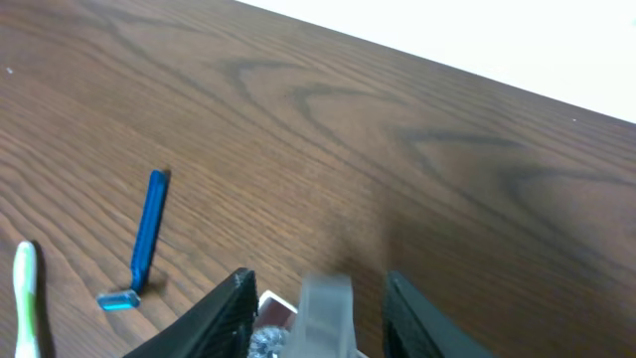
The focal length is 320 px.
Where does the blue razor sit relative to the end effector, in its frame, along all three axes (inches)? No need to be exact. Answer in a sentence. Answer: I can touch the blue razor with my fingertips by moving 5 inches left, 4 inches down and 4 inches forward.
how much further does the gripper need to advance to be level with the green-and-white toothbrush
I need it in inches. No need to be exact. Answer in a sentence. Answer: Along the gripper's pointing direction, the green-and-white toothbrush lies ahead of the fingertips by 5 inches.
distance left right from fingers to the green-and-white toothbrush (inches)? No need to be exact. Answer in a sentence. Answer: Measured left/right from the fingertips, the green-and-white toothbrush sits 9 inches left.
